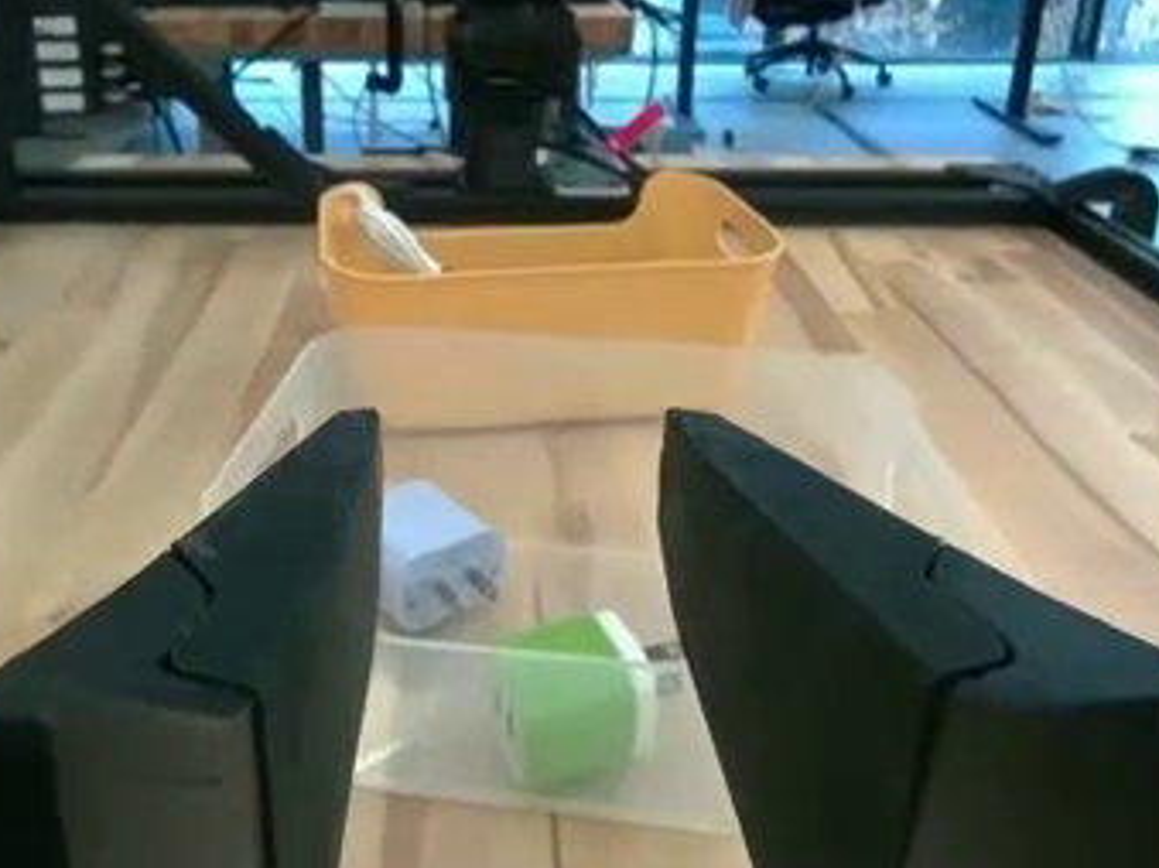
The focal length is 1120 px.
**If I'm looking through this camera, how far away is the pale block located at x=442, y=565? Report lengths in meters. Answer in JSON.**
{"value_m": 0.359}

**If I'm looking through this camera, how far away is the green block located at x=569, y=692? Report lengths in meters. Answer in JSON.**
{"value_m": 0.290}

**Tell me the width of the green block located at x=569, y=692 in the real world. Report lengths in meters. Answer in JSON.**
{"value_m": 0.041}

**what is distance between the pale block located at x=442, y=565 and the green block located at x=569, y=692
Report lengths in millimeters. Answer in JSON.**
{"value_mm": 78}

